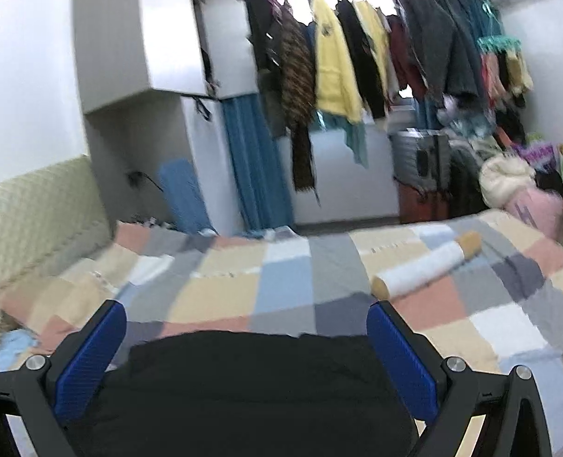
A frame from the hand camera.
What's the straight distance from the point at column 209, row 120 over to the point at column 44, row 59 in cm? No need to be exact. 110 cm
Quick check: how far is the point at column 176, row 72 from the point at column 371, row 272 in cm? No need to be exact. 140 cm
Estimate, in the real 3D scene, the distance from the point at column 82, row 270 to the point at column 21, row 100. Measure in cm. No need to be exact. 87 cm
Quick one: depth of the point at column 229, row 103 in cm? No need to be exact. 211 cm
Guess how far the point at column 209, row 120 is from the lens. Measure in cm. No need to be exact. 168 cm
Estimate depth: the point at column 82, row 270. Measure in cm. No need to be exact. 85 cm
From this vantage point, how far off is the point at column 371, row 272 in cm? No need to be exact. 81 cm
